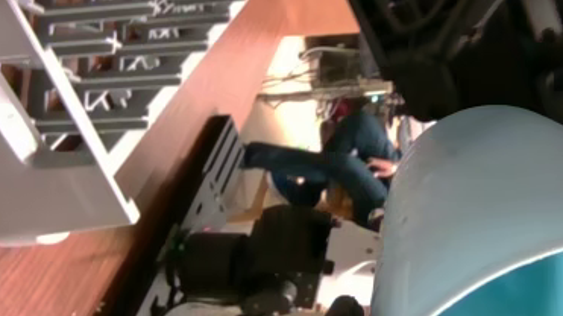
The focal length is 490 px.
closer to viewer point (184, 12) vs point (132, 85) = point (132, 85)
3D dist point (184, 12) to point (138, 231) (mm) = 204
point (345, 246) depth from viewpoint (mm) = 426
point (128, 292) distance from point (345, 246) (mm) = 187
